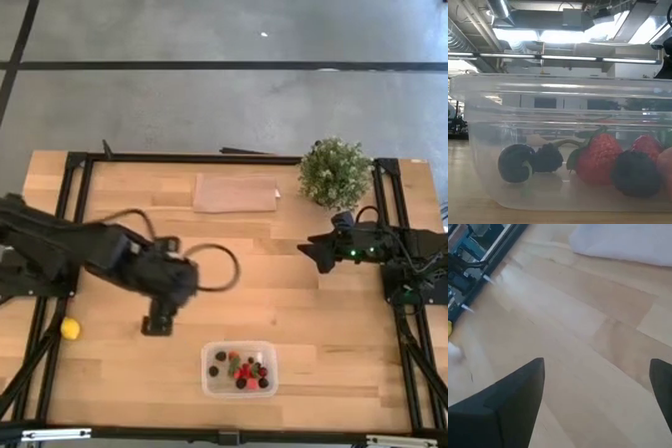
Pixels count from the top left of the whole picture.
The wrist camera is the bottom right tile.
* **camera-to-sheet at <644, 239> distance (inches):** 11
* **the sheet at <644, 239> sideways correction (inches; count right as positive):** 3
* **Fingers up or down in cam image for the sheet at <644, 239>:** up
